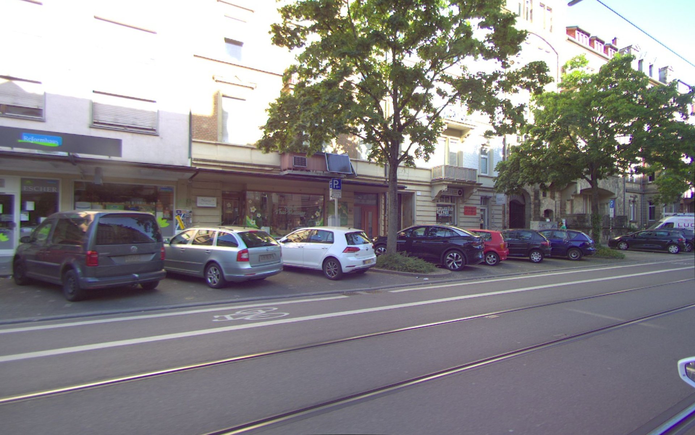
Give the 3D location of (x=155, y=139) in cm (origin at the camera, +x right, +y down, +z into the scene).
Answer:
(-809, -322, 1484)

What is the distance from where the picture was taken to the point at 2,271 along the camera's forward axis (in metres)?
9.29

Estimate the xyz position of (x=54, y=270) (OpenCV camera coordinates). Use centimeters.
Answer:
(-634, 105, 765)

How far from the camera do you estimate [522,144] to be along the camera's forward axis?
2155cm

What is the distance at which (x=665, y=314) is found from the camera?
20.5 ft

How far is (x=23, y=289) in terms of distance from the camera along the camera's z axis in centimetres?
779

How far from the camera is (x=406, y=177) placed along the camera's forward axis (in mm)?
21500

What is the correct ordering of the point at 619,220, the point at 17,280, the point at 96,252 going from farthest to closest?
1. the point at 619,220
2. the point at 17,280
3. the point at 96,252

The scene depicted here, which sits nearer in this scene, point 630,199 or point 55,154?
point 55,154

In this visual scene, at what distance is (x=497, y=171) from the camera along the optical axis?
22579 mm

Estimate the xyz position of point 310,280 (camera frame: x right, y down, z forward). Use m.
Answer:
(-1.12, 1.62, 9.94)

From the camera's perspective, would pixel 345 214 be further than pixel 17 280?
Yes

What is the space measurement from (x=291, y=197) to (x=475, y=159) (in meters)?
13.6

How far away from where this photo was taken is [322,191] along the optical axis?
62.0ft

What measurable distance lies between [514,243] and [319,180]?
9456mm

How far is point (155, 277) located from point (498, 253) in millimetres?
12286

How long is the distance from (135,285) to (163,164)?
6.01 meters

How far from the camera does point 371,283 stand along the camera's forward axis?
981 centimetres

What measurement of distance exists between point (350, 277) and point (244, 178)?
26.8 feet

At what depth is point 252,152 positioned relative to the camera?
16.9 m

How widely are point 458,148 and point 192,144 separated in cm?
1660

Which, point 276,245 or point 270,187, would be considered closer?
point 276,245

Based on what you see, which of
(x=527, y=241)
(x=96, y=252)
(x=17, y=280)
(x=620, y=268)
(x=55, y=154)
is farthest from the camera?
(x=527, y=241)
